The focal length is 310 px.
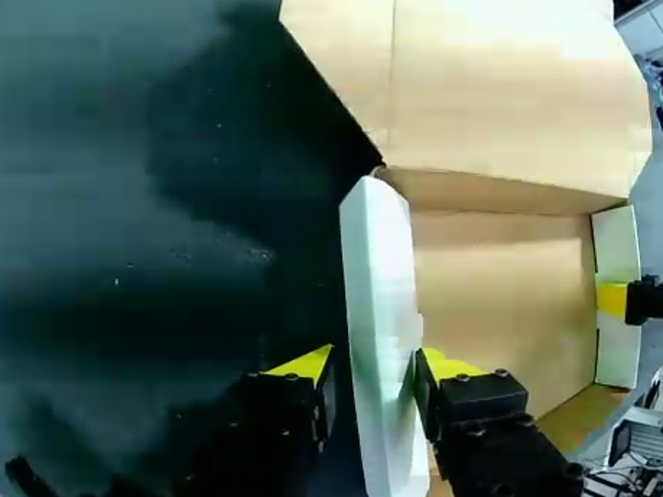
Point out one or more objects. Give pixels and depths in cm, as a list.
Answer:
- box floor (506, 304): 13.8 cm

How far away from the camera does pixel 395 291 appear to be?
0.335 feet

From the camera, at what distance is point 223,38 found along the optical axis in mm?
119

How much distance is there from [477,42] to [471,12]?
0.014 m

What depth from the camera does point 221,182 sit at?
116 millimetres

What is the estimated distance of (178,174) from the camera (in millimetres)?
111

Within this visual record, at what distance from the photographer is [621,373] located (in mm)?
127

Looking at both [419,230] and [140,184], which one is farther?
[419,230]

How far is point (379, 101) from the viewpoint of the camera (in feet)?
0.269

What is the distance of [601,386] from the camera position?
14.3 cm

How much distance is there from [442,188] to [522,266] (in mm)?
77

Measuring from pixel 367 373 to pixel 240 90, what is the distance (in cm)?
12.8

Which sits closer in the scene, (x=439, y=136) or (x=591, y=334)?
(x=439, y=136)

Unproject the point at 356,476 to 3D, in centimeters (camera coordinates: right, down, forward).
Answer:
(0.7, 10.7, 11.4)

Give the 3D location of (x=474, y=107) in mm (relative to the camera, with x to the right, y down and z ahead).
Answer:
(48, -49, 90)

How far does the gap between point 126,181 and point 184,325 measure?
0.209ft

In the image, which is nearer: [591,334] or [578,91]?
[578,91]

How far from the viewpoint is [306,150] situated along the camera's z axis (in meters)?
0.124
